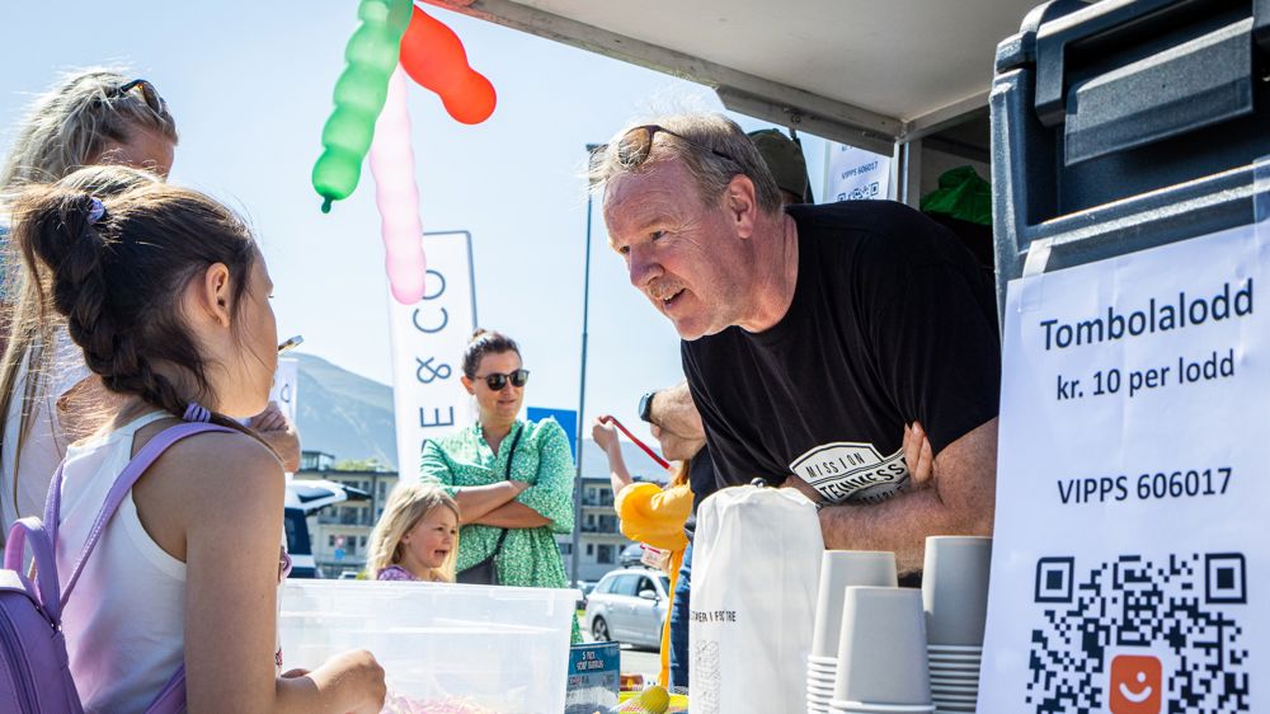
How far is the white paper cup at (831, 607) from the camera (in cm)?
98.9
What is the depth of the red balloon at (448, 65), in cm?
280.1
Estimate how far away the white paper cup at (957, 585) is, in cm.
93.0
